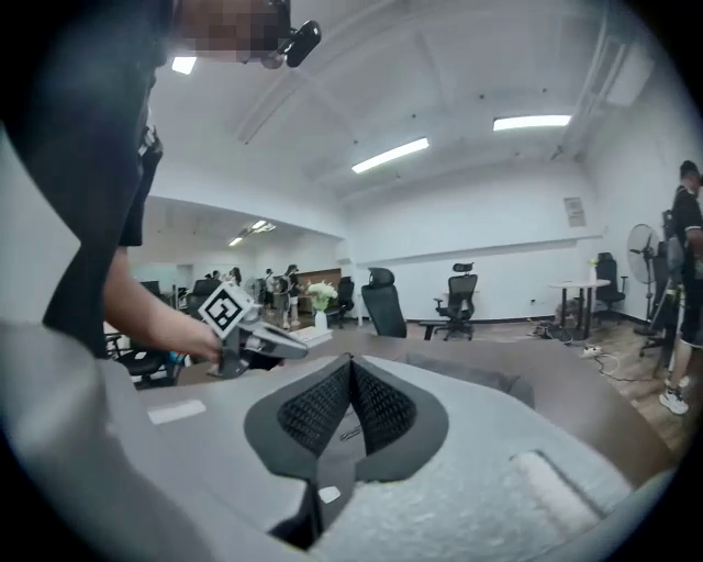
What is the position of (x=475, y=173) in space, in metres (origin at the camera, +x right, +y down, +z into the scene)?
(2.370, -1.910, 2.446)

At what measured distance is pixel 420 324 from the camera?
136.3cm

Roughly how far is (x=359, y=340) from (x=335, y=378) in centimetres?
71.3

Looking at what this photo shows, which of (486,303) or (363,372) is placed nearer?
(363,372)

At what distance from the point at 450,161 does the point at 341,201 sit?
2552 mm

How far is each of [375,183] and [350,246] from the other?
1.53 meters

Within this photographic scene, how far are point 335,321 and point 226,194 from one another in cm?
311.6

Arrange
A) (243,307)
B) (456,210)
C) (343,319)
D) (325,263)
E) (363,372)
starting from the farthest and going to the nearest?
(325,263)
(343,319)
(456,210)
(243,307)
(363,372)

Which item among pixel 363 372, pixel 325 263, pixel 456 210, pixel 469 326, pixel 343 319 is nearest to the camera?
pixel 363 372

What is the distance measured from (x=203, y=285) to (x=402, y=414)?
2021mm

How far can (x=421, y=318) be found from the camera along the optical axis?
3118 mm

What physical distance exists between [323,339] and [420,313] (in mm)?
2869

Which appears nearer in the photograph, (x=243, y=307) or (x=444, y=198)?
(x=243, y=307)

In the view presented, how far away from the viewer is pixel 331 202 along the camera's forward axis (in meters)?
3.61

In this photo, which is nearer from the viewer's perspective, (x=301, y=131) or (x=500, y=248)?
(x=301, y=131)

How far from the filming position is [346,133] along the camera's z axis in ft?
7.04

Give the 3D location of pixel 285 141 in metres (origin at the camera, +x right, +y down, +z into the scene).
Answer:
(-1.059, -2.135, 2.140)

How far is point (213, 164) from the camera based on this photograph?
5.264 feet

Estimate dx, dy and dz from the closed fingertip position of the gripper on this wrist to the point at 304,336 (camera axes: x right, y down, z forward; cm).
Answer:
(-21.1, 24.3, 63.2)

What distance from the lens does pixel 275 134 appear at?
1.96 metres

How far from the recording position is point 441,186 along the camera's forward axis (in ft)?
9.24

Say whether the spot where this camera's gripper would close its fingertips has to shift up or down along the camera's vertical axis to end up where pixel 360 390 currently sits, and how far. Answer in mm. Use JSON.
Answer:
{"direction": "down", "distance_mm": 20}

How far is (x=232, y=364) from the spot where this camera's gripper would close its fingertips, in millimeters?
238

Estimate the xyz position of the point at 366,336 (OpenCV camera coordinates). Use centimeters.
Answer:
(7.8, 31.9, 80.9)

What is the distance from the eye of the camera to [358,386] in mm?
93

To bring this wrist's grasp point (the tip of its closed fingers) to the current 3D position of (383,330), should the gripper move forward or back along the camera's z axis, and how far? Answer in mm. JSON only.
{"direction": "forward", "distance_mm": 1022}

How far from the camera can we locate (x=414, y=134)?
2110 mm
